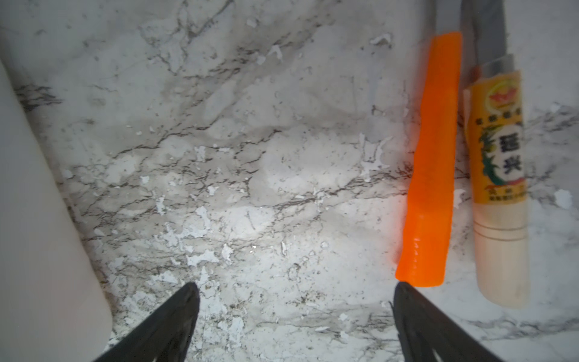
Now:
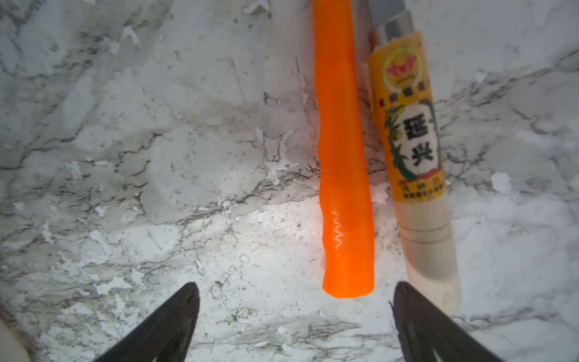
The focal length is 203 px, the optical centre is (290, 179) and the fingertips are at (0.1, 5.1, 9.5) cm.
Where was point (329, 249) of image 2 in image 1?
[406, 242]
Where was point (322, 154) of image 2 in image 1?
[418, 159]
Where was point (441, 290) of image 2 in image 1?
[514, 284]
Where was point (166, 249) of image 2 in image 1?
[259, 230]
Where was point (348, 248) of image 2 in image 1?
[425, 242]
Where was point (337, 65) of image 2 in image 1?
[445, 89]
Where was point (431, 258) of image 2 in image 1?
[509, 255]
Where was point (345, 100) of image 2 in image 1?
[447, 117]
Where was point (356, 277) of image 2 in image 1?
[430, 269]
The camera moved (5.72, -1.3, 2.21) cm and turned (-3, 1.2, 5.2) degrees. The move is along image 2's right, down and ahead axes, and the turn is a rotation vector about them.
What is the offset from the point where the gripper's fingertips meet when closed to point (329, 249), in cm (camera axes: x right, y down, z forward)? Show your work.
Match in image 1: (406, 242)
Lens distortion: small
Corrected for the turn = (406, 242) rotated by (3, -1.2, -5.2) degrees = (404, 220)
Parallax in x = 404 - 329 = 75 px
Pixels from centre = 404 - 290 = 114 px
Depth = (focal length × move right - pixels from centre × move ahead) / parallax = (203 × 5.72 - 114 × 2.21) / 75 = (1161.16 - 251.94) / 75 = 909.22 / 75 = 12.1 cm
Right of the camera ≈ 2.3 cm
Down from the camera ≈ 3.9 cm
Offset = (right, down, depth) - fingertips = (2.3, 3.9, 12.1) - (0.1, 5.1, 9.5) = (2.2, -1.2, 2.6) cm
Would closing now pinch that exact spot? no
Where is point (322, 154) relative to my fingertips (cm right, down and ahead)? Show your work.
Match in image 1: (418, 159)
Lens distortion: small
Corrected for the turn = (418, 159) rotated by (3, -1.2, -5.2) degrees = (410, 137)
Parallax in x = 410 - 322 = 88 px
Pixels from centre = 410 - 290 = 120 px
Depth = (focal length × move right - pixels from centre × move ahead) / parallax = (203 × 5.72 - 120 × 2.21) / 88 = (1161.16 - 265.2) / 88 = 895.96 / 88 = 10.2 cm
Right of the camera = (x - centre x) × depth / focal length = (322 - 290) × 10.2 / 203 = 1.6 cm
Down from the camera = (y - centre y) × depth / focal length = (154 - 179) × 10.2 / 203 = -1.3 cm
Offset = (right, down, depth) - fingertips = (1.6, -1.3, 10.2) - (0.1, 5.1, 9.5) = (1.5, -6.4, 0.7) cm
Would closing now pinch that exact spot? no
